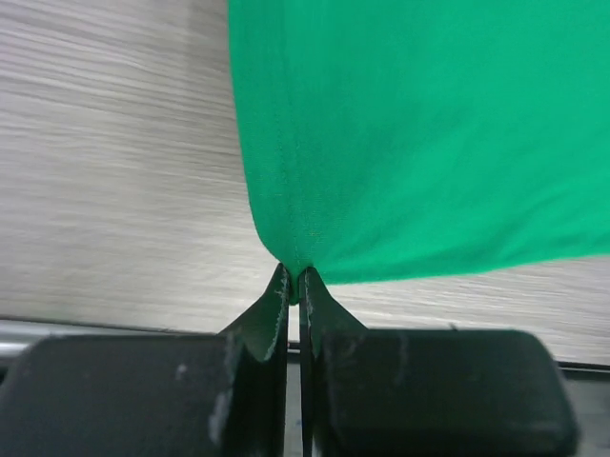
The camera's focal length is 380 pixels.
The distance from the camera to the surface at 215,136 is 18.6 centimetres.
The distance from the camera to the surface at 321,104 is 18.7 centimetres.
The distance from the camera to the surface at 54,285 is 21.1 centimetres.
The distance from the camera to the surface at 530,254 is 24.7 centimetres.
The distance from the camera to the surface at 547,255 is 24.8 centimetres.
